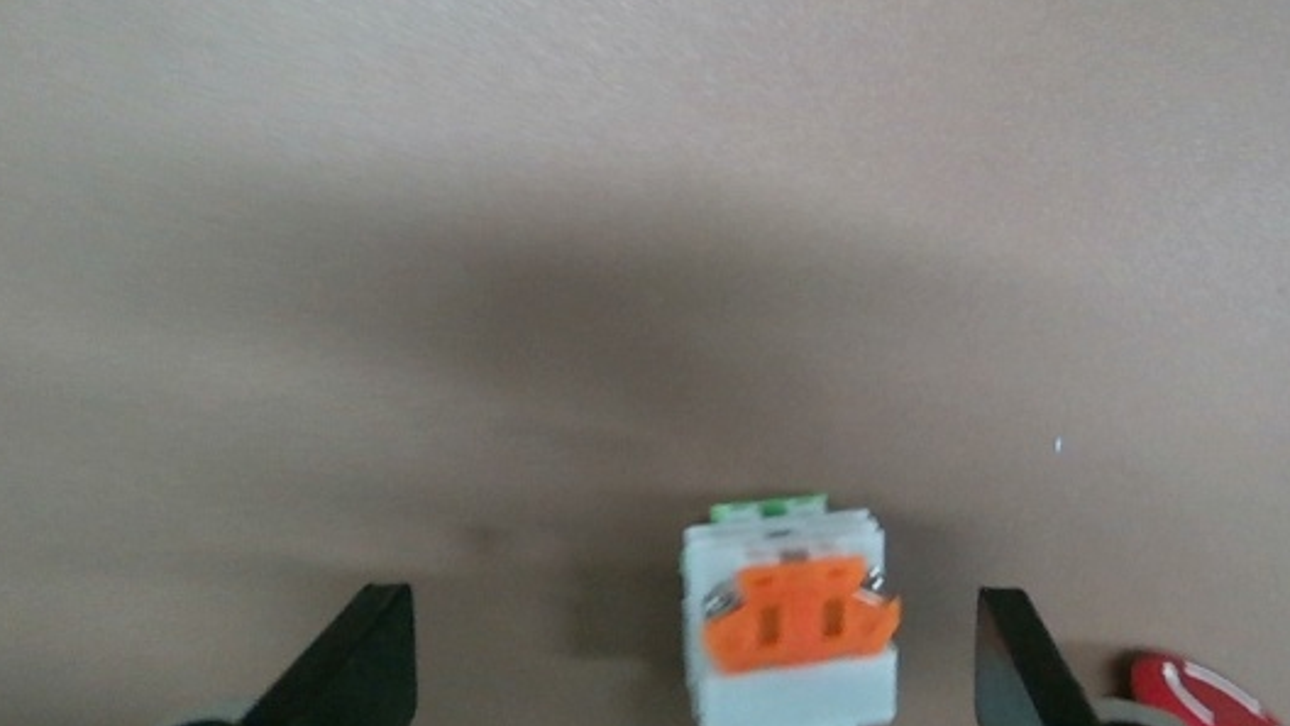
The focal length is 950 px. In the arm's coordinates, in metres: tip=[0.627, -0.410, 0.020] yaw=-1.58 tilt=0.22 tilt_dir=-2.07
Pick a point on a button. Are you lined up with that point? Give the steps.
Button: pixel (795, 644)
Going straight down, the gripper lands at: (689, 573)
Error right in the picture ≈ 0.018 m
Error up in the picture ≈ -0.012 m
Picture right, in the arm's axes = (cos(yaw), sin(yaw)) = (cos(-1.58), sin(-1.58)) = (-0.009, -1.000)
Picture up, in the arm's axes = (-sin(yaw), cos(yaw)) = (1.000, -0.009)
Move = error right * picture right + error up * picture up = 0.018 * (-0.009, -1.000) + (-0.012) * (1.000, -0.009) = (-0.012, -0.018) m
Target = tip + move = (0.627, -0.410) + (-0.012, -0.018) = (0.615, -0.428) m
Distance to move = sqrt((-0.012)^2 + (-0.018)^2) = 0.022 m
Lined up (within 0.02 m)? 0.022 >= 0.02, so no
